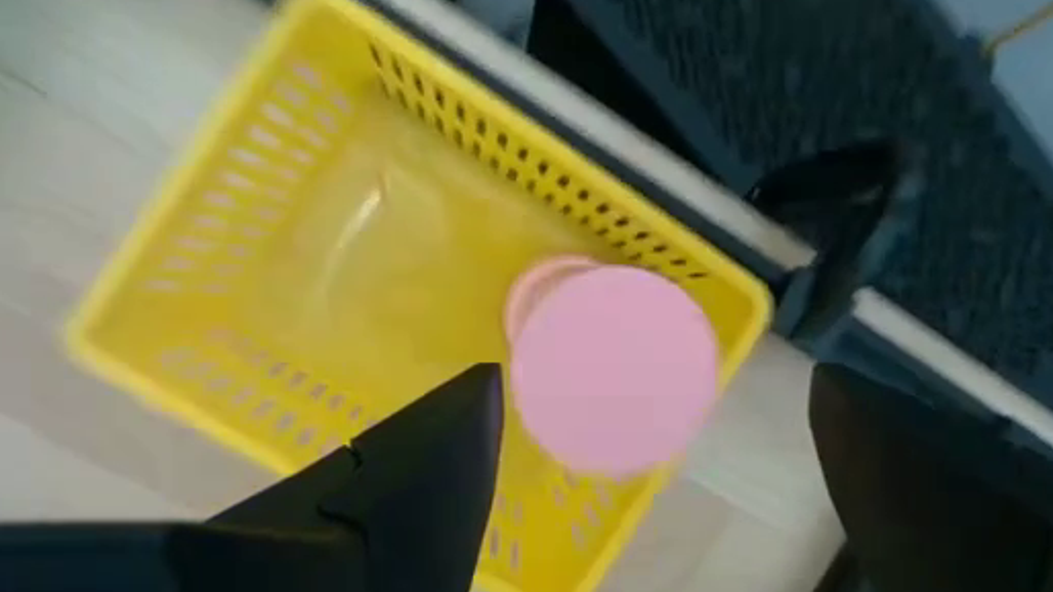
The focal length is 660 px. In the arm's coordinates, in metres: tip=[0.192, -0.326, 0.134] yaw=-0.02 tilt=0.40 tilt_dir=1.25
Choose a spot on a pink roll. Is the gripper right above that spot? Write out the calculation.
Pink roll: at (613, 365)
Where the gripper would land: (627, 372)
Offset right in the image ≈ -0.002 m
Offset up in the image ≈ 0.001 m
Image right, in the arm's axes = (cos(yaw), sin(yaw)) = (cos(-0.02), sin(-0.02)) = (1.000, -0.020)
Image up, in the arm's axes = (-sin(yaw), cos(yaw)) = (0.020, 1.000)
Move = offset right × image right + offset up × image up = -0.002 × (1.000, -0.020) + 0.001 × (0.020, 1.000) = (-0.002, 0.001) m
Target = tip + move = (0.192, -0.326) + (-0.002, 0.001) = (0.190, -0.325) m
Distance to move = √((-0.002)² + 0.001²) = 0.002 m
Lined up (within 0.02 m)? 0.002 < 0.02, so yes
